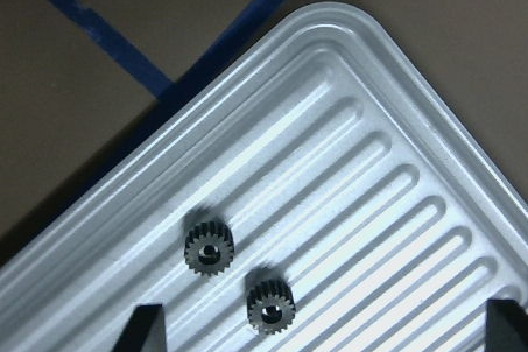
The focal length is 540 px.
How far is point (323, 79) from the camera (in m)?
0.233
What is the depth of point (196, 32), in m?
0.227
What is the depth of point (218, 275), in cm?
24.8
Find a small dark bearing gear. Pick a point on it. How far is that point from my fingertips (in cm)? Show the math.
Where the fingertips would meet: pixel (321, 316), depth ≈ 16.0 cm
Small dark bearing gear: pixel (208, 247), depth ≈ 23.7 cm
Ahead = object depth - fingertip depth = 23.7 - 16.0 = 7.7 cm
Right of the fingertips ≈ -4.4 cm
Down from the fingertips ≈ -0.3 cm
Distance = √(ahead² + right² + down²) = √(7.7² + (-4.4)² + (-0.3)²) = 8.9 cm
